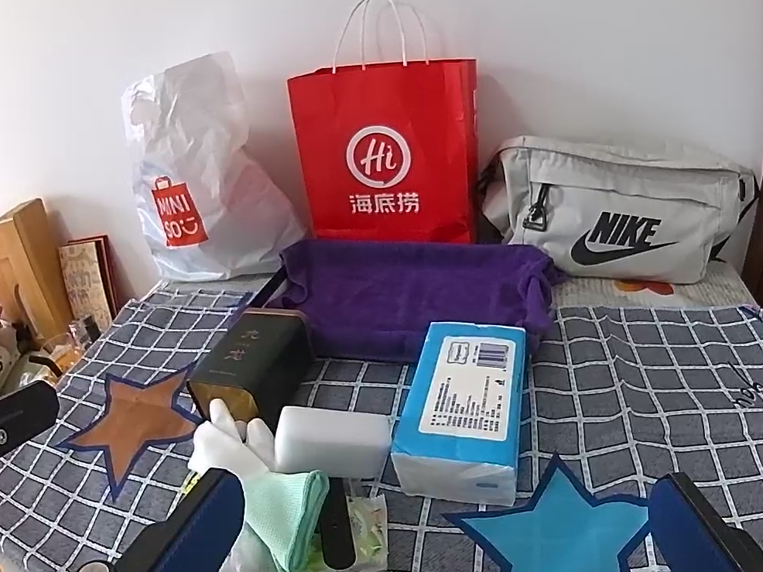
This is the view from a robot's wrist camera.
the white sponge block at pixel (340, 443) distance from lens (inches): 12.8
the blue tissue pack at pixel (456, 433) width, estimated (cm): 9.0
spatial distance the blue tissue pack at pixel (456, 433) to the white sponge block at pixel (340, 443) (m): 0.083
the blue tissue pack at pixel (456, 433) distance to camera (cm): 33.8
